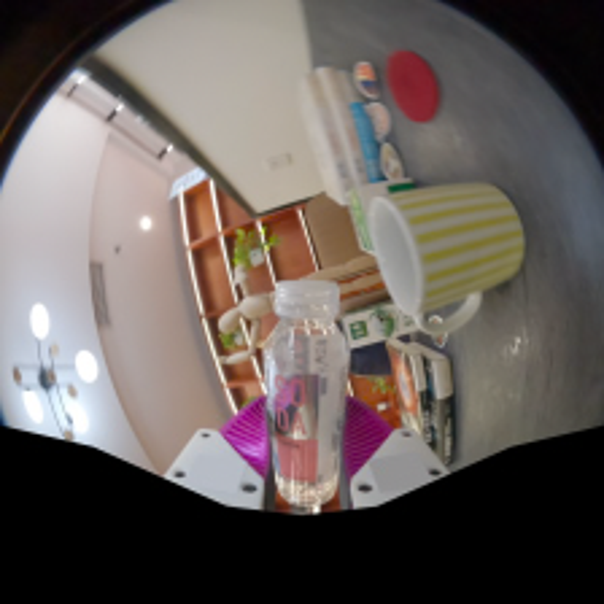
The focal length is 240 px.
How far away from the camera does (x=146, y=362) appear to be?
1.598 metres

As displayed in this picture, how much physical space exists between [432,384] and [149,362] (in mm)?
2048

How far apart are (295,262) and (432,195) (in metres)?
2.351

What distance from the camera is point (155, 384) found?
1.605 metres

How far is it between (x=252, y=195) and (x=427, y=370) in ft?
3.407

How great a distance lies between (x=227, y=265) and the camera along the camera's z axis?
2.370m

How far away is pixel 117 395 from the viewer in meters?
1.170

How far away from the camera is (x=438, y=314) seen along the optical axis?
29.1 centimetres

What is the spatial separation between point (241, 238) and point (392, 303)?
2.116 metres

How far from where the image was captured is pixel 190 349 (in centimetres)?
224.4

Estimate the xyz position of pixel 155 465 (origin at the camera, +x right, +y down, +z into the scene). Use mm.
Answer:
(-1156, 1281, 1178)

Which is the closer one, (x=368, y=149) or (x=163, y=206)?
(x=368, y=149)

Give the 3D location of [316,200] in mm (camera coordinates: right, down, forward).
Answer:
(60, -451, 999)

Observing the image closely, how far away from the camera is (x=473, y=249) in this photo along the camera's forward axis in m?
0.102

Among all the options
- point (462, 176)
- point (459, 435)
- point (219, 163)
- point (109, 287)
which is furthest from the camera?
point (109, 287)

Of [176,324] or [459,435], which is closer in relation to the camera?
[459,435]

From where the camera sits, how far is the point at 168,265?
2224mm

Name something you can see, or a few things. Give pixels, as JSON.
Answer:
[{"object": "red disc", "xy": [413, 79]}]
